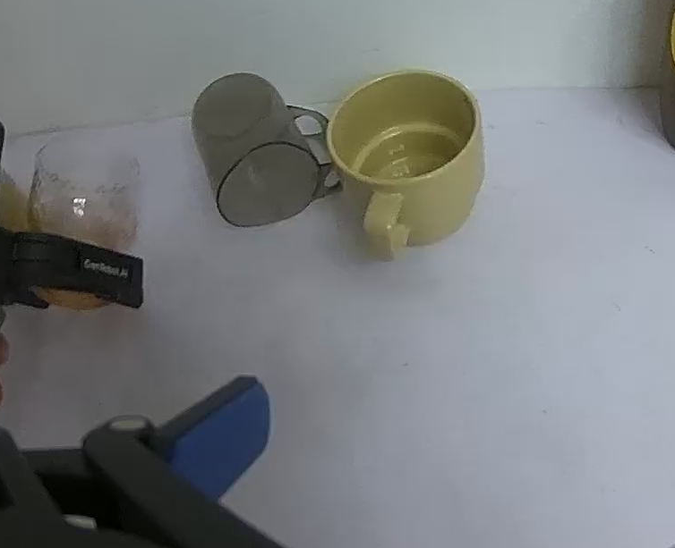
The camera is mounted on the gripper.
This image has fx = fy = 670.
the camera and the spot at pixel 522,204 less than 30 cm apart? Return a boolean.

false

Could you check if the spot at pixel 438,400 is closer to the camera than 19 cm? Return a boolean.

false

How far apart, point to point, are the spot at pixel 566,524 and the spot at pixel 438,400, in centimeters?

approx. 9.3 cm

Tell me how far into the scene the spot at pixel 169,379 sits, measured from the camera. In centimeters, please.

approx. 38.5 cm

What's the camera's distance to the spot at pixel 474,55, in centimeters?

approx. 42.6 cm

